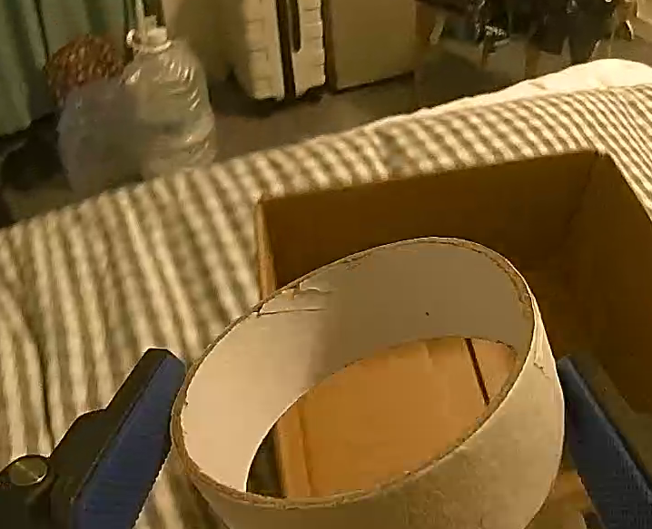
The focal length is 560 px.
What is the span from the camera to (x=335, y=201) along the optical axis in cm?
31.1

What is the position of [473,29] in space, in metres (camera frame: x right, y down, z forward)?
(0.362, -0.579, 1.263)

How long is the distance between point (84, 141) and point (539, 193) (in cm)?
161.1

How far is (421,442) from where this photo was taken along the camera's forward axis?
31.7 centimetres

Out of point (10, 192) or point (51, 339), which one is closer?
point (51, 339)

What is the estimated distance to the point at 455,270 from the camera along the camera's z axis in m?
0.130

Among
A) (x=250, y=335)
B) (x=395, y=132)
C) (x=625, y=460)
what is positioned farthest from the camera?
(x=395, y=132)

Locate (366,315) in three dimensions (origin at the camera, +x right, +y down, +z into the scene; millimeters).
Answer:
(10, 13, 139)

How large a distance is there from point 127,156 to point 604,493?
175.8cm

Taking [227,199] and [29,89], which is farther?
[29,89]

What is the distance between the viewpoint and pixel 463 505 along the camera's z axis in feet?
0.252

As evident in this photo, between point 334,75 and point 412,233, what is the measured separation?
5.688ft

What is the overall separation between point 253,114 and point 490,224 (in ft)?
5.556

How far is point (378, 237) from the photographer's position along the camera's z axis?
0.337m

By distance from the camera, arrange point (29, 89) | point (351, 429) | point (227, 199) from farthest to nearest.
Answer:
point (29, 89) → point (227, 199) → point (351, 429)

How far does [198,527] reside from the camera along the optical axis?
27.6cm

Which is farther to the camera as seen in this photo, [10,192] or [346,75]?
[346,75]

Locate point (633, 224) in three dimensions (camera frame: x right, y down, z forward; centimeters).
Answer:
(18.0, -2.1, 29.4)

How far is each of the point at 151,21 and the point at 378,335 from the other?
212.3cm

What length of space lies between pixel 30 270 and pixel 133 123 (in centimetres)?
124.7

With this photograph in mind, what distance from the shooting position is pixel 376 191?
31.0 centimetres

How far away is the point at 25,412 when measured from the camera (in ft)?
1.002

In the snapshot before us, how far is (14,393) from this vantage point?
0.312m
